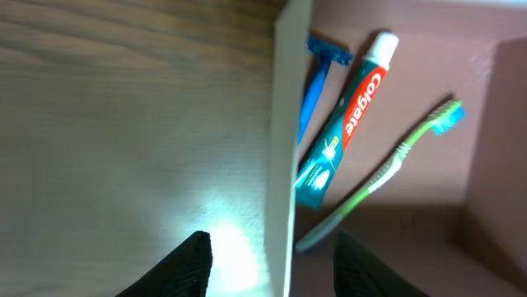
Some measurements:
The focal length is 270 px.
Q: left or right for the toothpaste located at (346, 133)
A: right
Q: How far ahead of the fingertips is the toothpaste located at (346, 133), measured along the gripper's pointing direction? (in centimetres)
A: about 12.1 centimetres
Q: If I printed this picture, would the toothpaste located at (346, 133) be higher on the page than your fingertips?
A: yes
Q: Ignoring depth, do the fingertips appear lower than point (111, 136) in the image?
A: yes
